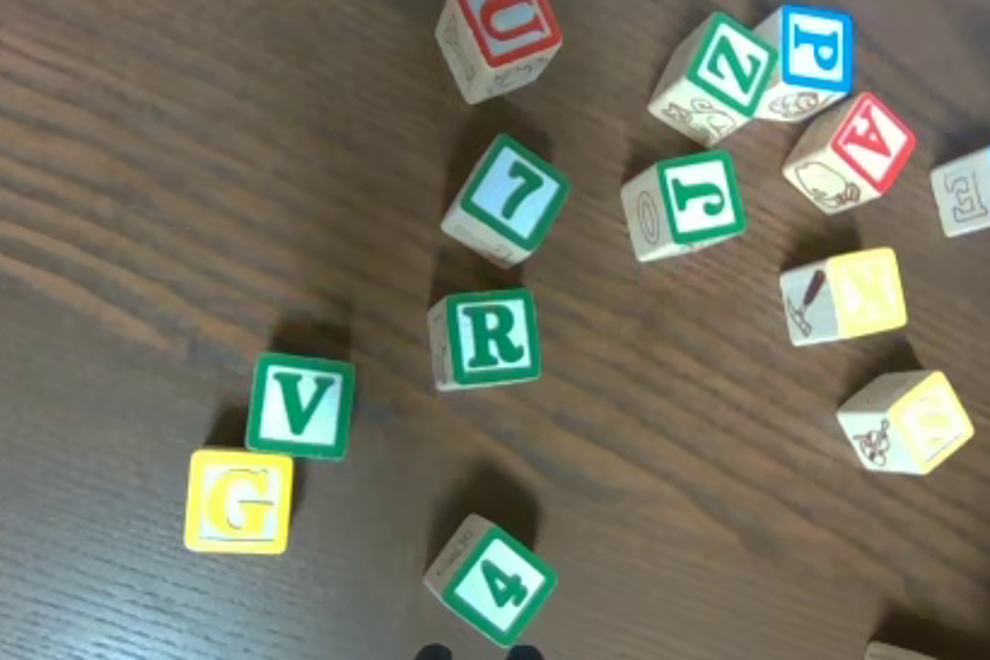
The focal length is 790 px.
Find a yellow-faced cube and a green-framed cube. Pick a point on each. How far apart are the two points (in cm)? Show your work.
Yellow-faced cube: pixel (242, 482), depth ≈ 23.7 cm
Green-framed cube: pixel (303, 385), depth ≈ 24.2 cm
Offset across the image ≈ 3.4 cm
Depth offset = 24.2 - 23.7 = 0.5 cm
Distance = √(offset across the image² + depth offset²) = √(3.4² + 0.5²) = 3.4 cm
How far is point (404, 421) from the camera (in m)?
0.280
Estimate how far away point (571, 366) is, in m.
0.295
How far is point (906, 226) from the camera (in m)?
0.331
